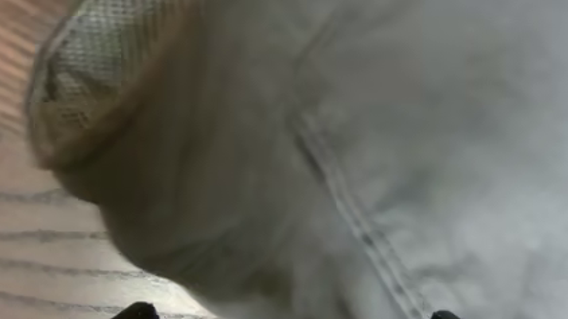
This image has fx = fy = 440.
Query: Find the real distance, not the image one, between the clothes at (307, 199) and the spot at (304, 61). Use centimeters. Use a full sentence.
Result: The distance from the clothes at (307, 199) to the spot at (304, 61) is 3.6 cm.
Query: How far off is the clothes at (307, 199) from whoever took this picture, in centimeters? Use a full sentence.
Result: The camera depth at the clothes at (307, 199) is 11.6 cm.
Query: Estimate the distance between the camera and the spot at (59, 302). Use centimeters. Use a full sentence.
Result: The camera is separated from the spot at (59, 302) by 13.0 cm.
Query: Out of the spot at (547, 202) and the spot at (168, 97), which one is the farther away? Use a full sentence.
Result: Of the pair the spot at (547, 202) and the spot at (168, 97), the one farther out is the spot at (547, 202).
Query: Please tell me the depth of the spot at (304, 61) as seen from the camera. Use centimeters. Use a full sentence.
Result: The spot at (304, 61) has a depth from the camera of 10.8 cm.
